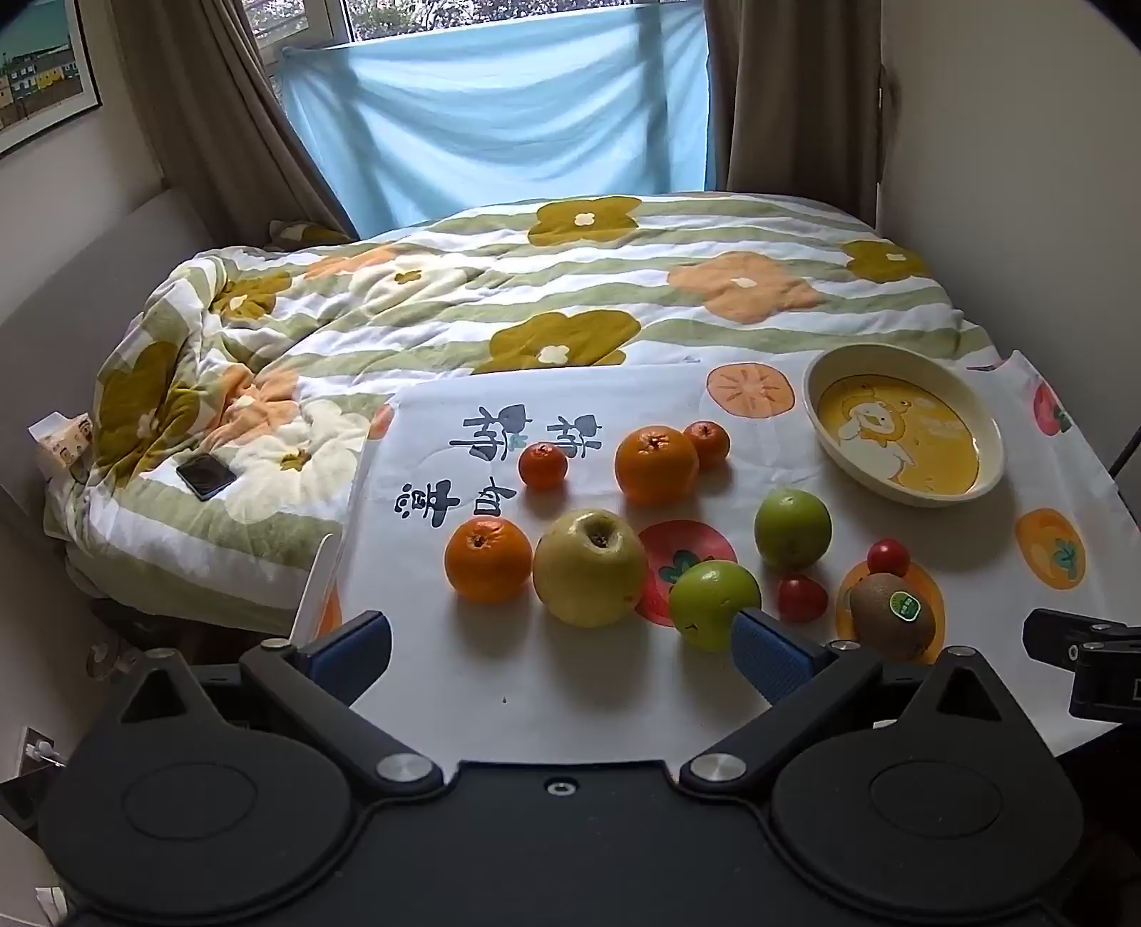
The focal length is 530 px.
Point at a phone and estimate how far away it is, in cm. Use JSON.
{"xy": [205, 476], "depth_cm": 77.5}
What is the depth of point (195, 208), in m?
1.249
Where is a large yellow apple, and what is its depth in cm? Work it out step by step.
Pixel: (589, 567)
Edges: (589, 508), (589, 627)
Span in pixels = 627 − 508 = 119 px
Actual span ≈ 7.2 cm
Distance = focal length × actual span ÷ span in pixels = 530 × 7.2 ÷ 119 = 32.1 cm
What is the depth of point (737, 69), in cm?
109.4
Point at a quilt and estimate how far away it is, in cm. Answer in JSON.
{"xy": [500, 286], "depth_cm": 105.2}
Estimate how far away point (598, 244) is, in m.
1.102
